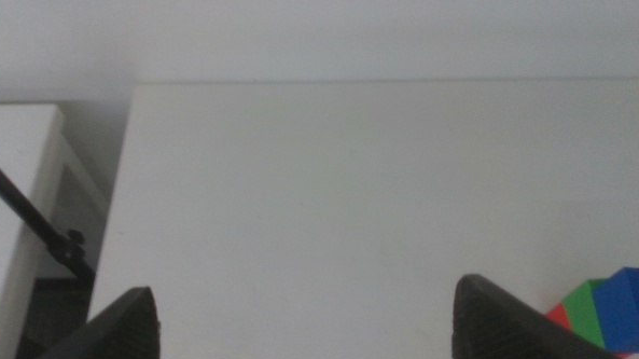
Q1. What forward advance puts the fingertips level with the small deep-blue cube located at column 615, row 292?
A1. About 228mm along the axis.

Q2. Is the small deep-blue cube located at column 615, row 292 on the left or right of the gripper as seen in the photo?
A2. Right, that's it.

